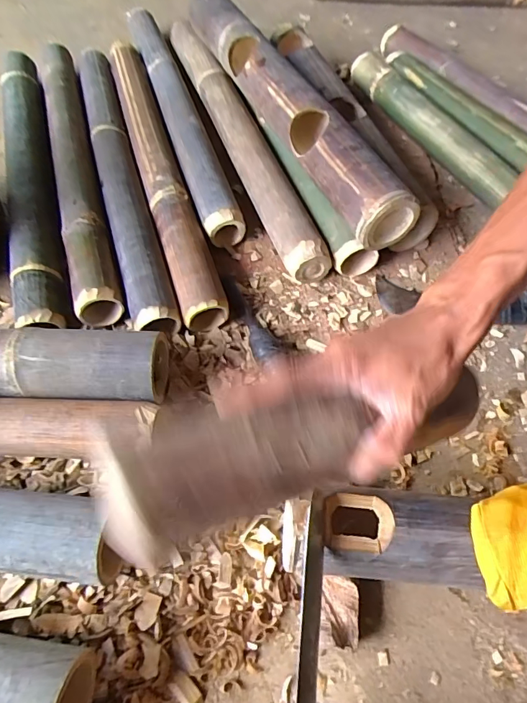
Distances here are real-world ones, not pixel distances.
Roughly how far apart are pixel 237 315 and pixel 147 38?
655mm

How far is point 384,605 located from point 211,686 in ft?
0.579

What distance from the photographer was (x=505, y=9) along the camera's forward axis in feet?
2.886

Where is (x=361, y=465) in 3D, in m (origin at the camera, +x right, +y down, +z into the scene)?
(0.059, 0.069, 0.268)

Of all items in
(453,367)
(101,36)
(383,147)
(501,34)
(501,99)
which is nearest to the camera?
(453,367)

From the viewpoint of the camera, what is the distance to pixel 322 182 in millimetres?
551

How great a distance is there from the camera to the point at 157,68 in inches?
31.17

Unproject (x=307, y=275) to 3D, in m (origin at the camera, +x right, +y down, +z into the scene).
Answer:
(0.057, -0.099, 0.578)

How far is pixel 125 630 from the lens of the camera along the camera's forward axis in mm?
408

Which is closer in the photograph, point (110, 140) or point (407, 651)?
point (407, 651)

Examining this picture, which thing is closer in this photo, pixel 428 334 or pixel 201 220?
pixel 428 334

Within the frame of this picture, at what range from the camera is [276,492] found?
9.78 inches

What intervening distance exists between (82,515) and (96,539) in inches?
1.06

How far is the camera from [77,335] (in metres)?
0.483

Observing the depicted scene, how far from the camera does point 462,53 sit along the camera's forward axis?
0.827 m

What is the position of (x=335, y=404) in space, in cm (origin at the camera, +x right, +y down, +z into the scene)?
(4.4, 3.3, 27.5)

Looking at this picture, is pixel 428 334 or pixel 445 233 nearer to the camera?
pixel 428 334

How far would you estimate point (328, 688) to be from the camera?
15.79 inches

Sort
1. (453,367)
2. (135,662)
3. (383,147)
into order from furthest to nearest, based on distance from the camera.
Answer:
(383,147) > (135,662) > (453,367)

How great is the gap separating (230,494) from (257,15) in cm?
108.4

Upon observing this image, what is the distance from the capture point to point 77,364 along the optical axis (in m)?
0.469

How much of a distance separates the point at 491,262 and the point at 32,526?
0.415 meters

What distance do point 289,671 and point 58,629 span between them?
8.36 inches
